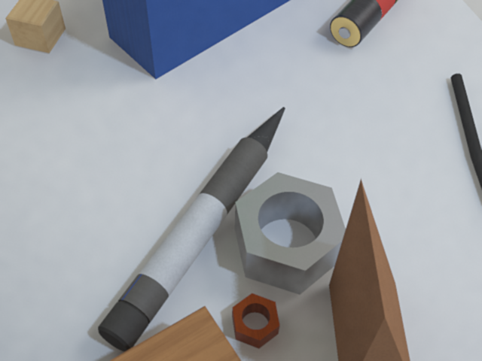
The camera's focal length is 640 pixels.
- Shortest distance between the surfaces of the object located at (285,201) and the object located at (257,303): 0.9 centimeters
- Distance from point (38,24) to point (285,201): 14.9 centimeters
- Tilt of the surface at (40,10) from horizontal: 0°
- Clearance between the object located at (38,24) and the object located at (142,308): 11.2 centimeters
